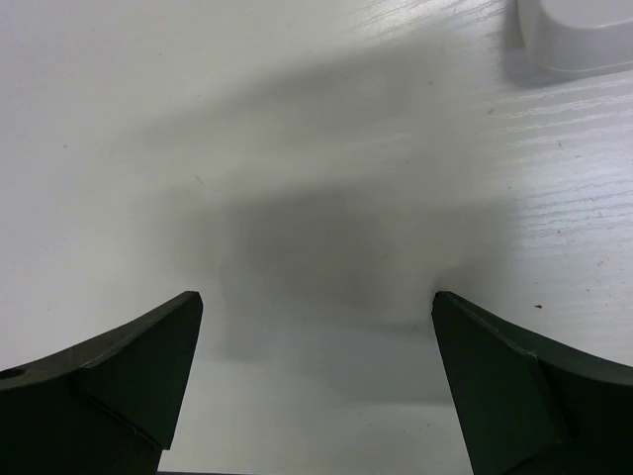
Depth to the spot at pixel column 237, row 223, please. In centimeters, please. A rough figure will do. 16 cm
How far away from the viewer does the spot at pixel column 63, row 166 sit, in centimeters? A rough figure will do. 17 cm
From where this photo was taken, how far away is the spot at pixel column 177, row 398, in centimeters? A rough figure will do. 12 cm
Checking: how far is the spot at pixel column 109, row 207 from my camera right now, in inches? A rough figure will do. 7 in
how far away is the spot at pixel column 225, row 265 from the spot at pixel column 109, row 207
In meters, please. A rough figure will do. 0.06 m
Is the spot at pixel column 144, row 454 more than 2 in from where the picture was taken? yes
